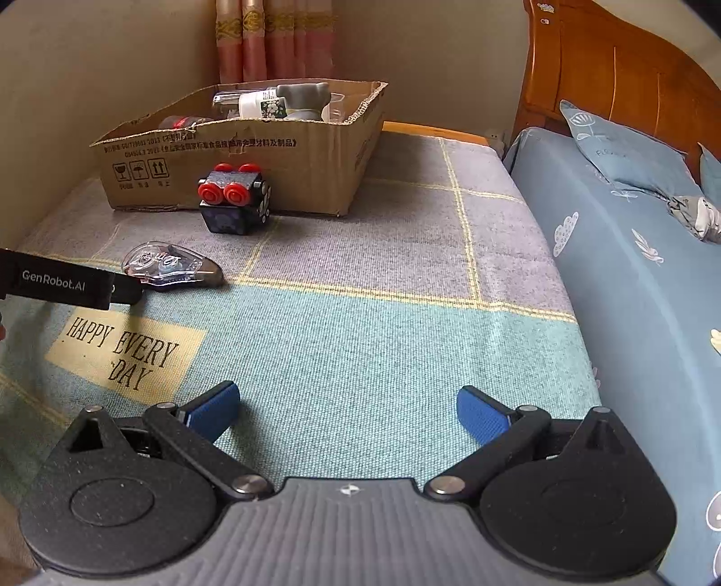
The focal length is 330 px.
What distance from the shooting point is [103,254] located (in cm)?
22.8

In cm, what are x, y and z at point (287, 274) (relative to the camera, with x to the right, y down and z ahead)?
(-3.8, -2.2, 21.1)

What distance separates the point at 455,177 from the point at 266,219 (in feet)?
0.652

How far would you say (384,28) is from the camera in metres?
0.935

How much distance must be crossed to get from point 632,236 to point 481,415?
0.673 metres

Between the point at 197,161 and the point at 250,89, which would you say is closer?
the point at 197,161

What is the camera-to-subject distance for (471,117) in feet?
3.775

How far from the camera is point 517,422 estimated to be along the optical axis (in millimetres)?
79

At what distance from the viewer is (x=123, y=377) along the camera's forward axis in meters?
0.154

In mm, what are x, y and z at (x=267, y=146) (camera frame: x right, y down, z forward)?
(-57, -115, 212)

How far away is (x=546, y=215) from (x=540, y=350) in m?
0.808

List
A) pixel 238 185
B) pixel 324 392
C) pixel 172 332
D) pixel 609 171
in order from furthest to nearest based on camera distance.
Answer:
pixel 609 171, pixel 238 185, pixel 172 332, pixel 324 392

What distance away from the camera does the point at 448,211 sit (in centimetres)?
26.9

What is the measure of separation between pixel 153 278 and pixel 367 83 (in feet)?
1.167

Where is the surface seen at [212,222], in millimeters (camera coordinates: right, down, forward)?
(-102, -66, 234)

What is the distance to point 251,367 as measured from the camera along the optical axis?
16.4 centimetres

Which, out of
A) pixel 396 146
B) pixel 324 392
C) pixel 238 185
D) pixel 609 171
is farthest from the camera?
pixel 609 171

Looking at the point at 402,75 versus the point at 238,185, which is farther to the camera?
the point at 402,75

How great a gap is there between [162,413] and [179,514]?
45mm

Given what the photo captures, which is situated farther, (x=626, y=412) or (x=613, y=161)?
(x=613, y=161)

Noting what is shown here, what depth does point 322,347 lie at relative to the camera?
0.173 m

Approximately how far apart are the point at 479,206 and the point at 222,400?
265mm

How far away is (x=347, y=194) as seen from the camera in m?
0.239
